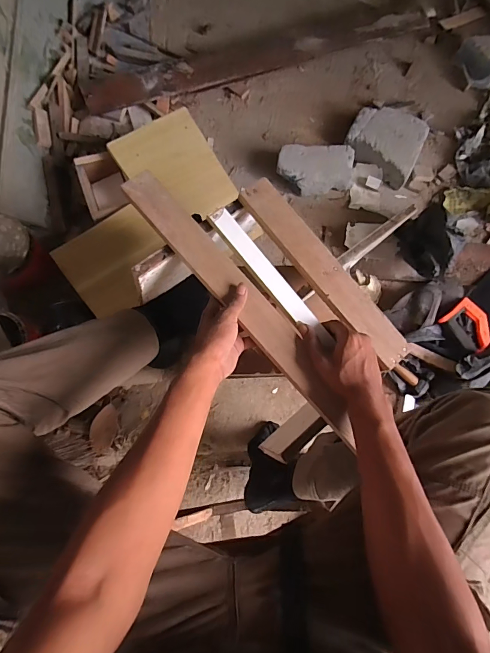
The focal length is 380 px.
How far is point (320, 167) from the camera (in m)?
1.005
